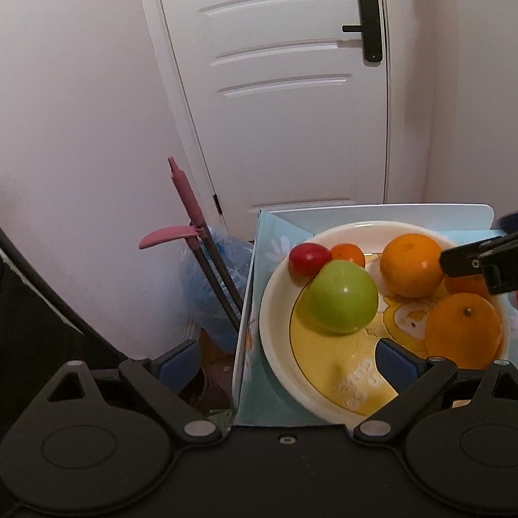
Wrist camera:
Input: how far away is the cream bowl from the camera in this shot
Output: 23.3 cm
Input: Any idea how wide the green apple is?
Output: 5.5 cm
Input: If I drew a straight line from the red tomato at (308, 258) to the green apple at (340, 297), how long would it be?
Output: 5.0 cm
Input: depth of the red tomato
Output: 24.5 cm
